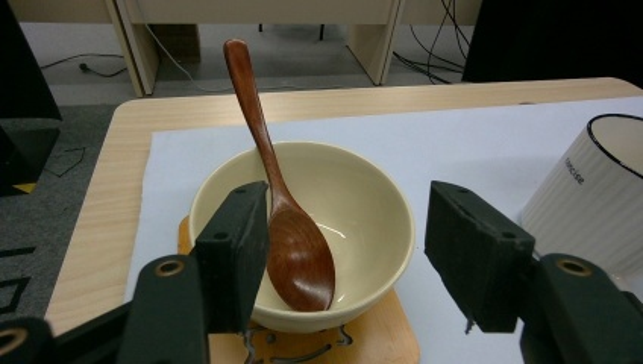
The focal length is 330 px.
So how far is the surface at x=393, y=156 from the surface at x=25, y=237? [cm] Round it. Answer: 115 centimetres
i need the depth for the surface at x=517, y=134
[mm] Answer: 378 millimetres
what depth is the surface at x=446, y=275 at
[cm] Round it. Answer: 9 centimetres
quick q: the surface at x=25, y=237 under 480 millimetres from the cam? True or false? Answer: False
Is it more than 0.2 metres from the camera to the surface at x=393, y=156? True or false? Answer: True
